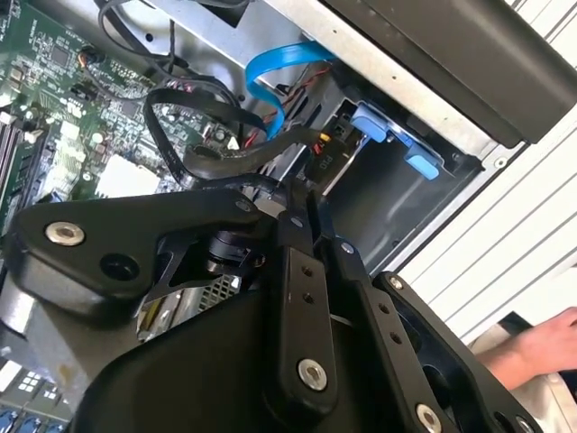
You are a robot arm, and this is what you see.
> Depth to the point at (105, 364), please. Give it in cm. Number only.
6.4
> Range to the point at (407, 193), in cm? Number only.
20.3
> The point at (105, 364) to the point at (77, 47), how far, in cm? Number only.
28.9
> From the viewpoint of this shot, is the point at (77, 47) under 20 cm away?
Nope
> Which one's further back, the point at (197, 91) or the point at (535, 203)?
point at (535, 203)
